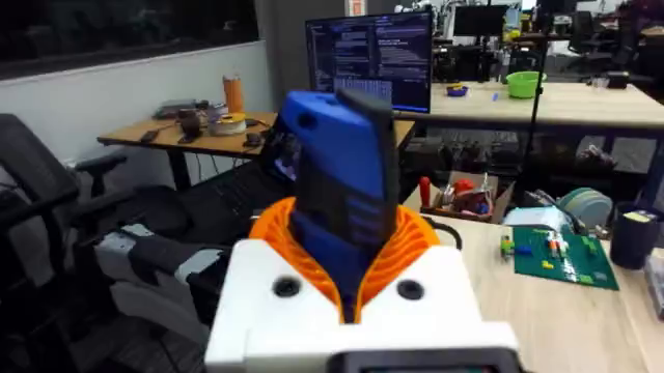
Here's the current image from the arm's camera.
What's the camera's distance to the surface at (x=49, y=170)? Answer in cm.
I'd say 165.8 centimeters.
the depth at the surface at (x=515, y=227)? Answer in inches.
The surface at (x=515, y=227) sits about 32.8 inches away.
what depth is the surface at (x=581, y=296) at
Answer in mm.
The camera is 627 millimeters from the surface at (x=581, y=296).
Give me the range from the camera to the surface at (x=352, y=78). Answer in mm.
The surface at (x=352, y=78) sits about 1617 millimeters away.
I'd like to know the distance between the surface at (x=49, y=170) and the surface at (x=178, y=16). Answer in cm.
approx 148.6 centimeters
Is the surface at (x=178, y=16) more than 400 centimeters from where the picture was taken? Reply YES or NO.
NO
